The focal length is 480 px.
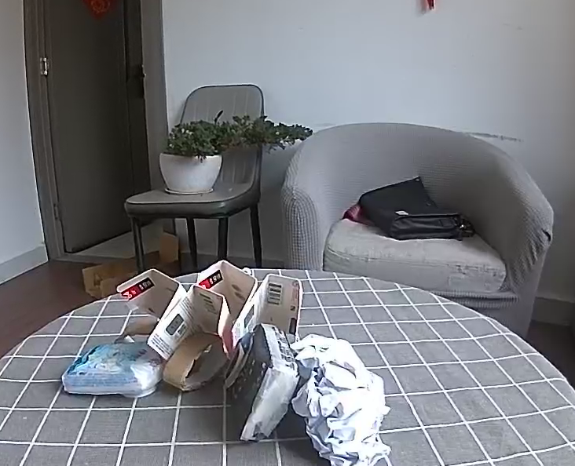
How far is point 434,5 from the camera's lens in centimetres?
156.4

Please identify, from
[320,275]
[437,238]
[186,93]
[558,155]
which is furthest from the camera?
[186,93]

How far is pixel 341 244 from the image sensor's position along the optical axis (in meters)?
1.249

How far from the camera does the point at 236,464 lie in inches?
10.01

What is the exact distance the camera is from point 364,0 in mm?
1642

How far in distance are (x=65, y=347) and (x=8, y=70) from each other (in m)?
2.312

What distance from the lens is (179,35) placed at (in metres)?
1.911

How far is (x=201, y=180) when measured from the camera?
65.95 inches

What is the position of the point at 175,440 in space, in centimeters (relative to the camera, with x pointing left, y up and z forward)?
(7.0, -12.8, 27.4)

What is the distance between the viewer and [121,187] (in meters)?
2.932

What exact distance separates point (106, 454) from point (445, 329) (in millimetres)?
317

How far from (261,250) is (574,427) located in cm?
168.0

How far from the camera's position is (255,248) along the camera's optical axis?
1922 mm

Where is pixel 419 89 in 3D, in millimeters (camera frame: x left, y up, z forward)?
(-474, 538, 1661)

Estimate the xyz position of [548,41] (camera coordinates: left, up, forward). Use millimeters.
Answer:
(-925, 735, 1455)

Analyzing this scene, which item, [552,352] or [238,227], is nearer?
[552,352]

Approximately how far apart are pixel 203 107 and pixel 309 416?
177.8cm

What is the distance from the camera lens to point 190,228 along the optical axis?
1.998 metres

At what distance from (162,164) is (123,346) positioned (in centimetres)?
140.2

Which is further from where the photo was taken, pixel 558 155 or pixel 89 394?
pixel 558 155

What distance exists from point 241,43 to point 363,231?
0.962 meters

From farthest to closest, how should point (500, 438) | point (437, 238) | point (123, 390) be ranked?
point (437, 238), point (123, 390), point (500, 438)

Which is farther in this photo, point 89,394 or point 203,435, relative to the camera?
point 89,394
